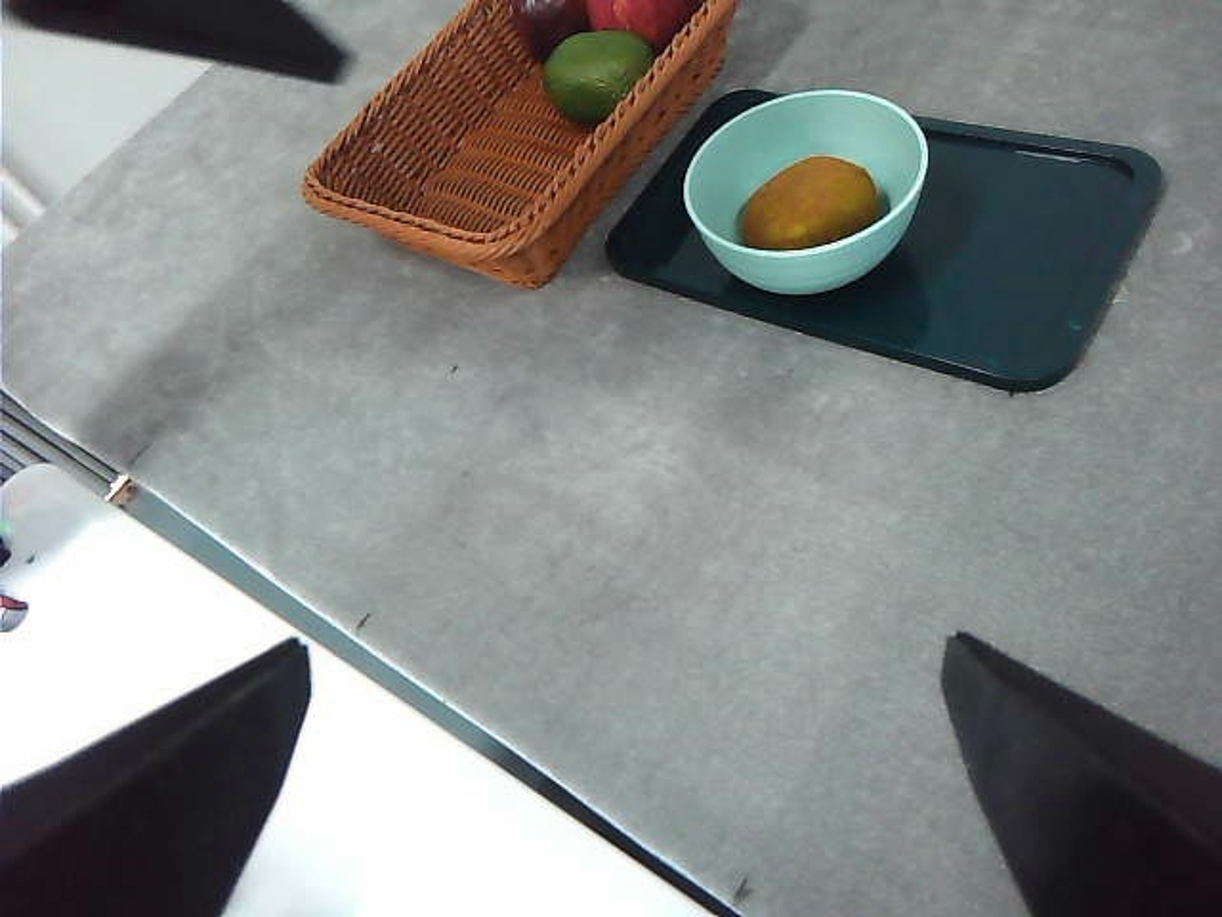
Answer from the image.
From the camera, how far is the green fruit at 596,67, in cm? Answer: About 53.3 cm.
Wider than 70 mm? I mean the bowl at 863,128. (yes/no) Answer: Yes.
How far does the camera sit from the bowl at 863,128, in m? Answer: About 0.454 m.
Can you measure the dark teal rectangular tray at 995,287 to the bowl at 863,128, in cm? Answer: About 10.8 cm.
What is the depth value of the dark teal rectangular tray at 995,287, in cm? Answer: About 43.0 cm.
